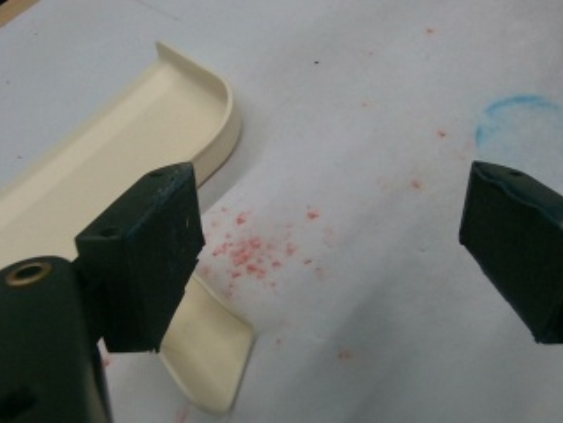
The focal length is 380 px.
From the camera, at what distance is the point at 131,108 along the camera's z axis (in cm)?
23.1

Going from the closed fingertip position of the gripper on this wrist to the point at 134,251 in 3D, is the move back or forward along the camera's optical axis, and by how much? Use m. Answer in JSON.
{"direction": "back", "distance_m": 0.032}

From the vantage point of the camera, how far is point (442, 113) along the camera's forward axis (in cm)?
17.2

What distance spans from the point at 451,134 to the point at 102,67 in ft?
0.751

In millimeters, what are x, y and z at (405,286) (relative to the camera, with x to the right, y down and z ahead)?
(46, 28, 139)

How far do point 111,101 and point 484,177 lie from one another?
223 millimetres

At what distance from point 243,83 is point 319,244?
4.41 inches

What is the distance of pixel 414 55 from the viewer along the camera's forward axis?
0.195 m

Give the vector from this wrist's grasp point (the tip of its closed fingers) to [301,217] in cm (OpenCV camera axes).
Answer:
(-0.4, 0.7, 5.8)

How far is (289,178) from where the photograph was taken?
17.7 centimetres

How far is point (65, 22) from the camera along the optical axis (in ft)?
1.025

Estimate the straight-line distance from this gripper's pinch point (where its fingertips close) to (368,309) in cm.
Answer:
5.5

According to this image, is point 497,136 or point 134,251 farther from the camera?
point 497,136

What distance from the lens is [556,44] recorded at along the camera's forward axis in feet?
0.566

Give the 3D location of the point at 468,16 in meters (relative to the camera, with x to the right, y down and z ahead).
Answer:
(0.101, -0.105, 0.197)

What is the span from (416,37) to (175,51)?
135 mm

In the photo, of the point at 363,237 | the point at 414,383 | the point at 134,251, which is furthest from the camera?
the point at 363,237

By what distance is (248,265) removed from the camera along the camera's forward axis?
0.528ft

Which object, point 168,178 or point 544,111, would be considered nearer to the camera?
point 168,178

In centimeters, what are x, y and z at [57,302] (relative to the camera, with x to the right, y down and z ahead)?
(-3.7, 1.5, 6.5)

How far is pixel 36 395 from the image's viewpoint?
0.050 metres

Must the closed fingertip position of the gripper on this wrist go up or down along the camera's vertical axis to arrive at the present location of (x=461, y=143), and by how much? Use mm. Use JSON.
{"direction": "up", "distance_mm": 25}

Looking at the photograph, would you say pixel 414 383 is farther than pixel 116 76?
No

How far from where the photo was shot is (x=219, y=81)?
7.82 inches

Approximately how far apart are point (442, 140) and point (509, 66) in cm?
5.4

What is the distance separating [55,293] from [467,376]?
4.64 inches

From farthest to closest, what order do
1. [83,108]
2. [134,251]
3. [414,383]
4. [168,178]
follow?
[83,108]
[414,383]
[168,178]
[134,251]
